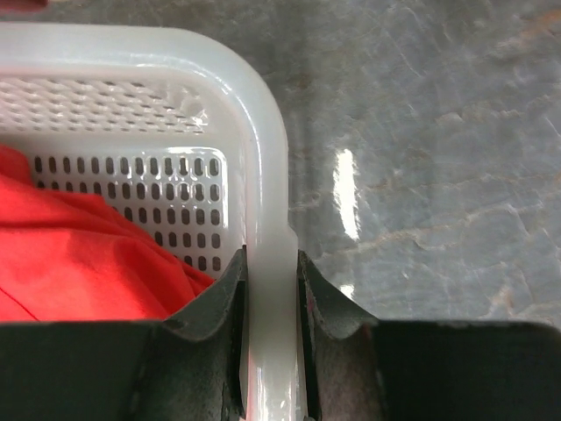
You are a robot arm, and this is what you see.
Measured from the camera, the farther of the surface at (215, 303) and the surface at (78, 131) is the surface at (78, 131).
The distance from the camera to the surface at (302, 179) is 0.21 m.
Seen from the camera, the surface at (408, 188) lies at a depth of 0.21 m.
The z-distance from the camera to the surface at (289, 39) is 0.19 m.
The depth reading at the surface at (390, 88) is 0.20 m.
